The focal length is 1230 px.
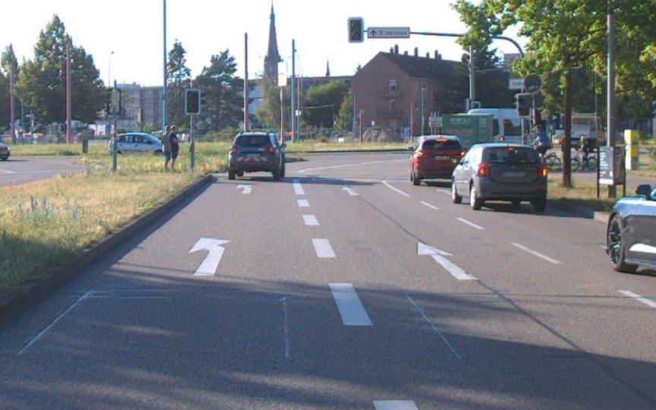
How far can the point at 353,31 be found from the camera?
1967 inches

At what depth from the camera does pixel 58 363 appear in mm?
8641

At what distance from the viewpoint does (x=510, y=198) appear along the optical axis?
28274 millimetres

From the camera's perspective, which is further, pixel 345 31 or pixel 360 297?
pixel 345 31

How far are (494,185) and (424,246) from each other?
9669 mm

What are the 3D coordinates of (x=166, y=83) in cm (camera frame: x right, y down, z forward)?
(-700, -501, 5301)

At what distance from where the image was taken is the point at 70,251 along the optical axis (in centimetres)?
1413

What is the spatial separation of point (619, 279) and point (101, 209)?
34.3 feet

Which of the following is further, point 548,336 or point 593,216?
point 593,216

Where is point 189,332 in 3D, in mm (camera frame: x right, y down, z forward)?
(-1124, 989, 10043)

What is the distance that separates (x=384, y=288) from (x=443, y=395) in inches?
208

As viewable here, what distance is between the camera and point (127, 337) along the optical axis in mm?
9746

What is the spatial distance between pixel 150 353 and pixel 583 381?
3.08 m

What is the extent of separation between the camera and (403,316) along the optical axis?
11238 mm

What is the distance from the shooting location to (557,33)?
1274 inches

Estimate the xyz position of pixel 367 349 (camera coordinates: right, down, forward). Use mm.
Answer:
(291, 1028, 9315)

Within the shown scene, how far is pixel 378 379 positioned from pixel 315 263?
7337mm

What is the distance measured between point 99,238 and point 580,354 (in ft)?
28.7

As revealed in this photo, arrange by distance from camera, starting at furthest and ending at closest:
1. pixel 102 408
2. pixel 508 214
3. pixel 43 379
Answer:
1. pixel 508 214
2. pixel 43 379
3. pixel 102 408

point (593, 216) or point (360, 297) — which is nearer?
point (360, 297)

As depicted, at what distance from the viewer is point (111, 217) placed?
20.0 m

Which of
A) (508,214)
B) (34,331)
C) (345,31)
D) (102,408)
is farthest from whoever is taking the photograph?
(345,31)

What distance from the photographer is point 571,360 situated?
8.95 meters
